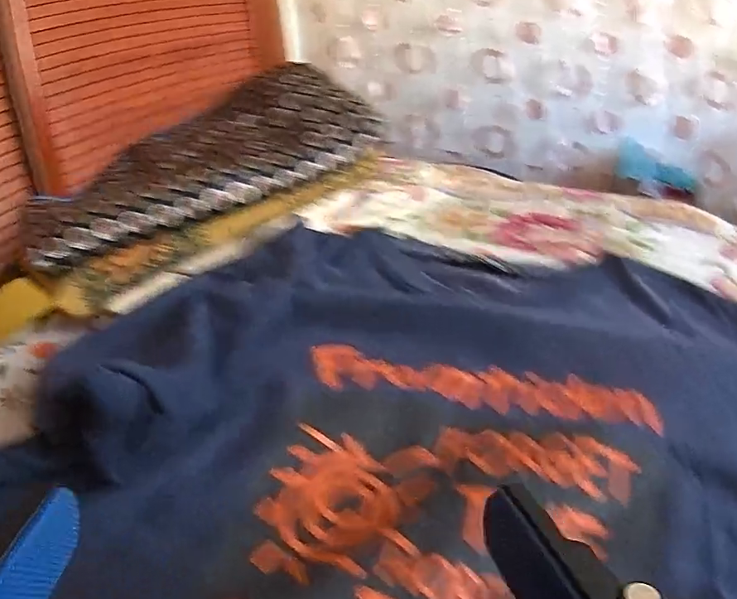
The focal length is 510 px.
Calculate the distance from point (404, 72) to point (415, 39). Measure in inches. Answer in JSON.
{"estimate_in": 6.0}
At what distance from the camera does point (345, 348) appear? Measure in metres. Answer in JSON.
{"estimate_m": 0.322}
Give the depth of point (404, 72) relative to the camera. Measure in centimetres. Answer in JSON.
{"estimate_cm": 196.6}
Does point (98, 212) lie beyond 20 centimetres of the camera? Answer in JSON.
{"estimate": true}
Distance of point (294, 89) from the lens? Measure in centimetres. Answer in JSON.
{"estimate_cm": 47.0}
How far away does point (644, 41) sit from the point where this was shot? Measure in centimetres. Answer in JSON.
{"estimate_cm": 149.4}
